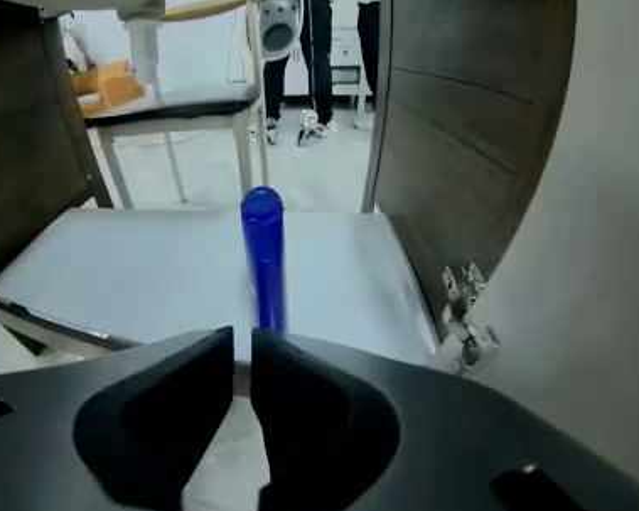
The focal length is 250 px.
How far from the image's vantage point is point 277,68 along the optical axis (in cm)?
129.5

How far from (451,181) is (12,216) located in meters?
0.73

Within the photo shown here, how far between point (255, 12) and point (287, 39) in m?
0.69

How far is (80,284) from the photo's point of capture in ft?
0.91

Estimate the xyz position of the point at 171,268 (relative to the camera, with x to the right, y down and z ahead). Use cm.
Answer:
(-20.9, 2.6, 32.6)

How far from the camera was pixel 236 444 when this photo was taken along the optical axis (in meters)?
0.42

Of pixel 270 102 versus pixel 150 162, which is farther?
pixel 270 102

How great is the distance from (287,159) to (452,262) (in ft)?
3.68

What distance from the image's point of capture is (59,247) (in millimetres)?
318

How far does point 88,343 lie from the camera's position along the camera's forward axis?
230 millimetres

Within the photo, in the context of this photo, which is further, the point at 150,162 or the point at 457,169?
the point at 150,162

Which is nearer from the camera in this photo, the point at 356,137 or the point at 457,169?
the point at 457,169

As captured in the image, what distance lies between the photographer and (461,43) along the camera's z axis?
0.20 meters

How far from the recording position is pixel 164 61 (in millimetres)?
1707

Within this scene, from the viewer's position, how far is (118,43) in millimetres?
1670

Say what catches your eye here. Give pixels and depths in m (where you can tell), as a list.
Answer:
- cabinet floor (112, 272): 0.304 m
- open door (474, 117): 0.221 m
- blue bottle (262, 253)

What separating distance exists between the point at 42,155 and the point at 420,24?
742mm

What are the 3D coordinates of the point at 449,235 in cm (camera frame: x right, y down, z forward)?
(14.9, -1.9, 29.2)
